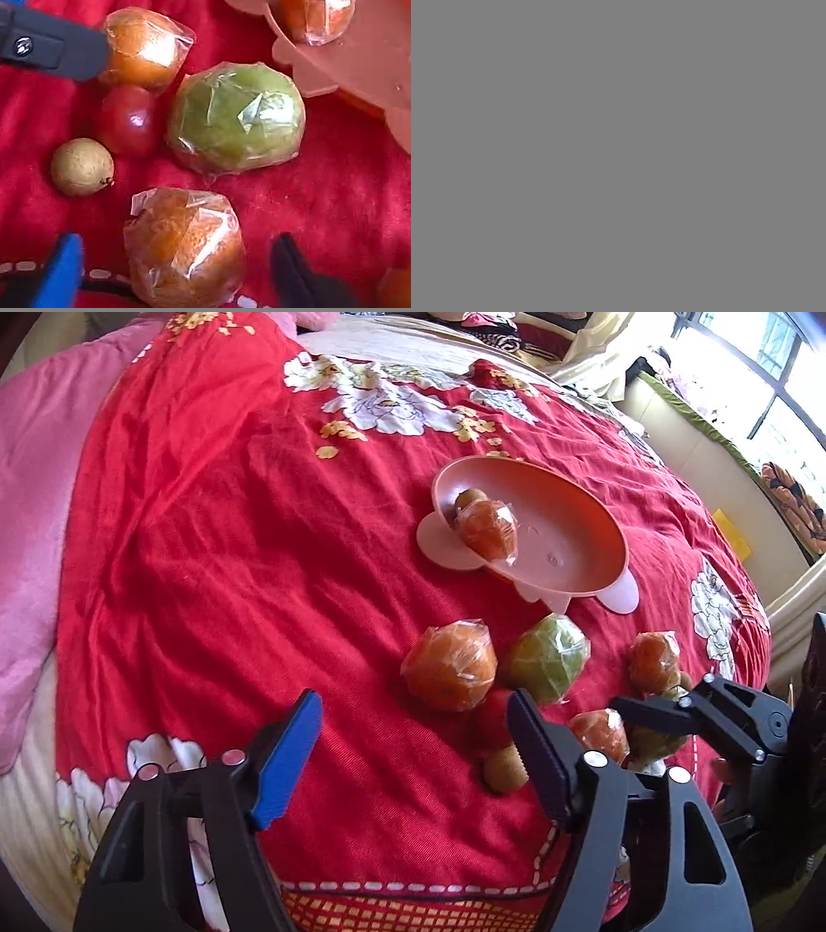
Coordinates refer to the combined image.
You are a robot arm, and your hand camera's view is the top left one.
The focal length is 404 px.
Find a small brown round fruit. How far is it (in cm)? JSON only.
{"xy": [80, 166], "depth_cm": 14.4}
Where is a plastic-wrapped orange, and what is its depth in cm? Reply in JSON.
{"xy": [182, 261], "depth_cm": 10.3}
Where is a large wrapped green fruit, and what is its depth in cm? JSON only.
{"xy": [235, 116], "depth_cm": 13.3}
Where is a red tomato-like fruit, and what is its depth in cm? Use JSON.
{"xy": [128, 119], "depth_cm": 15.0}
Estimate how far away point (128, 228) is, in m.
0.115
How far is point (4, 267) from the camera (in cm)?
12.4
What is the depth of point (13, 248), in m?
0.129
